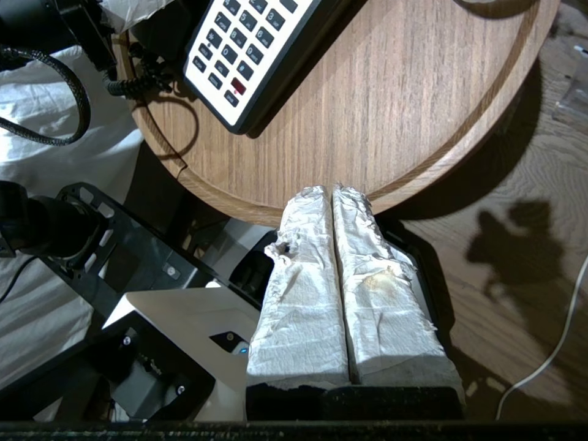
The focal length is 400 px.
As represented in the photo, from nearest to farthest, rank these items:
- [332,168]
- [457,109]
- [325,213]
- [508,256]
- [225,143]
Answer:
[325,213]
[457,109]
[332,168]
[225,143]
[508,256]

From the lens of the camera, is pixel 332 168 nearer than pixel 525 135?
Yes

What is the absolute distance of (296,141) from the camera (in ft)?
1.146

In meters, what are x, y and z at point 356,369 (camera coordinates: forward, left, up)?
(0.073, -0.012, -0.028)

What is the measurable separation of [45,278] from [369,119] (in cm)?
77.8

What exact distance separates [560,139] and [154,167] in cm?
82.3

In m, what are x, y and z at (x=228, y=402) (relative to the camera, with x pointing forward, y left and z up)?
(0.294, 0.049, -0.137)

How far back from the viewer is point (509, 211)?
0.802 m

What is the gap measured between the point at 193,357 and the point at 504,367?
80.9cm

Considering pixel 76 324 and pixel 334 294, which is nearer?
pixel 334 294

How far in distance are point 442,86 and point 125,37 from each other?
0.328 m

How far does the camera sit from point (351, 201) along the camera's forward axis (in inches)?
4.47

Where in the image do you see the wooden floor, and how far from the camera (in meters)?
[544,257], 0.788 meters

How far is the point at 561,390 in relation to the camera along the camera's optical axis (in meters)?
0.818

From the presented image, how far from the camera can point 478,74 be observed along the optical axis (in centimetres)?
27.9

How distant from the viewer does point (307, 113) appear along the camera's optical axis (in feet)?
1.120

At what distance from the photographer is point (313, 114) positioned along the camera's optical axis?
339 mm

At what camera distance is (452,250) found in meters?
0.867
